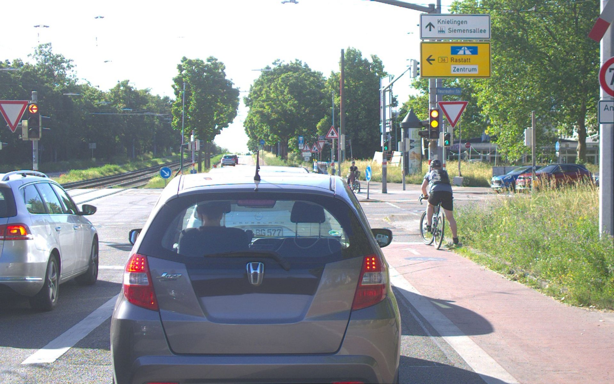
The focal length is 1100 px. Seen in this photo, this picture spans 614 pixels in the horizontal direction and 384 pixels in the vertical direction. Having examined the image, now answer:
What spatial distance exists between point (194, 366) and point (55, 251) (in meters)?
6.02

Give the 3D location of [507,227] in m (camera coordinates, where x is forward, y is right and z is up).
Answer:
(19.73, 3.66, -0.70)

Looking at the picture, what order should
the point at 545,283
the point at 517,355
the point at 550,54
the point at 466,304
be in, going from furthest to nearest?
the point at 550,54
the point at 545,283
the point at 466,304
the point at 517,355

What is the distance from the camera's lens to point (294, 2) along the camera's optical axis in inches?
1047

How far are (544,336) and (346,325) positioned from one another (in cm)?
502

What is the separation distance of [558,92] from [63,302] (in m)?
65.4

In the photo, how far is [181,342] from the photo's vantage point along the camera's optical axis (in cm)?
590

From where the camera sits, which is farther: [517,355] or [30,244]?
[30,244]

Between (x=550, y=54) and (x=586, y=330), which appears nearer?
(x=586, y=330)

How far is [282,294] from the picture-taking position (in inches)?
234

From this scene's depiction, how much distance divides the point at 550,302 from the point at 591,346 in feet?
10.3

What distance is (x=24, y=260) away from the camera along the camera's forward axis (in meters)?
11.0

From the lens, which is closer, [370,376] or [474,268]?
[370,376]

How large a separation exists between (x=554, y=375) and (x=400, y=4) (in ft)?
72.2

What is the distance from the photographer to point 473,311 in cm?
1218

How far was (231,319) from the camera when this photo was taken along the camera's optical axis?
19.5 feet

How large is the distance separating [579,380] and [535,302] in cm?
491

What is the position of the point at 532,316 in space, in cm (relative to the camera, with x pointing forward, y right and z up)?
(1186, 246, -138)

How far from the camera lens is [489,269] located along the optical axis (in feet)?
56.3

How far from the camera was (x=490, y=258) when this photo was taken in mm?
18102

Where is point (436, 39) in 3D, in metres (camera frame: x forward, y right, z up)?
(29.84, 3.57, 4.02)

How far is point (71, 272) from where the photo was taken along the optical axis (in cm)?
1233

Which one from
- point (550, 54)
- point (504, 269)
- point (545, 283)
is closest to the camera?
point (545, 283)
